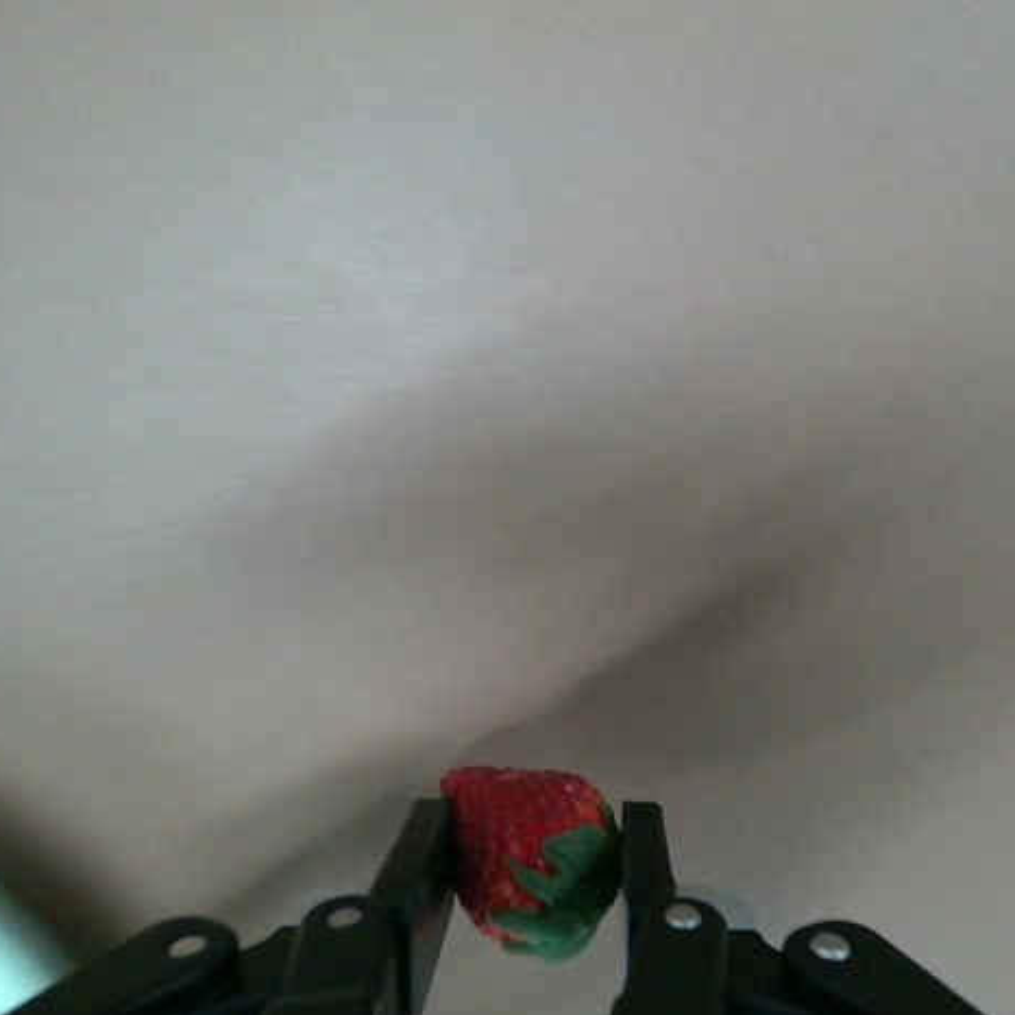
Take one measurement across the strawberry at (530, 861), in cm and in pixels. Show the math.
Physical size ≈ 3.0 cm
Endpoints: (530, 772), (530, 955)
Size in pixels = 955 − 772 = 183 px
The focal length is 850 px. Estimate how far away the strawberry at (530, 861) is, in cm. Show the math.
Distance from the camera = focal length × physical size / size in pixels = 850 × 3.0 / 183 = 13.9 cm
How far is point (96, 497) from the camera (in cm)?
16.5
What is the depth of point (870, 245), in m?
0.174
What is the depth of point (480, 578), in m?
0.176
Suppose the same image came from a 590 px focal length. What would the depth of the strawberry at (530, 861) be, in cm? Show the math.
Distance from the camera = focal length × physical size / size in pixels = 590 × 3.0 / 183 = 9.7 cm
